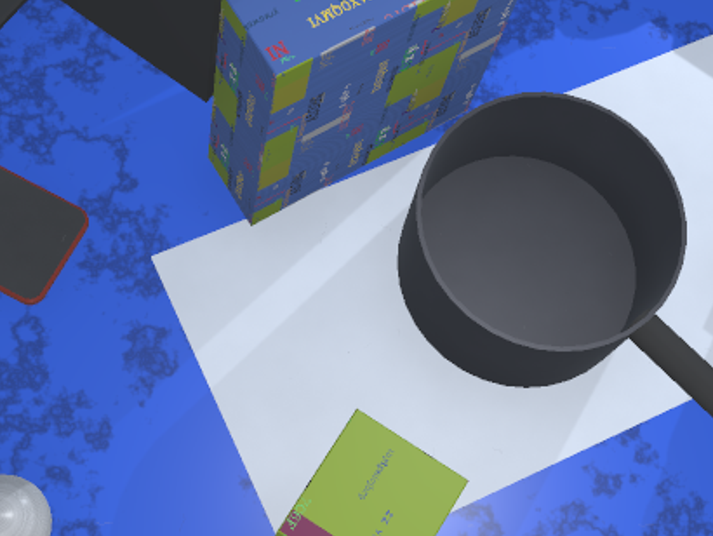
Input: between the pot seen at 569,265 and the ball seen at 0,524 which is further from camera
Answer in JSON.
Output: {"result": "pot"}
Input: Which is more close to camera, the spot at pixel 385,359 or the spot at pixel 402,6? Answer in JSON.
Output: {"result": "spot at pixel 402,6"}
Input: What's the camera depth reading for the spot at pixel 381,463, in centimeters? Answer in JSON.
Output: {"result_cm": 77.8}
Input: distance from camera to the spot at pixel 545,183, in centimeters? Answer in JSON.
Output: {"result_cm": 105.3}
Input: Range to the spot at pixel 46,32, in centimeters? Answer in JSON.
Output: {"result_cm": 104.8}
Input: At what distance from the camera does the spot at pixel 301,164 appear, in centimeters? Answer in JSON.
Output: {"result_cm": 96.4}
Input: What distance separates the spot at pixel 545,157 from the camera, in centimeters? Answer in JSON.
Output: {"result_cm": 105.3}
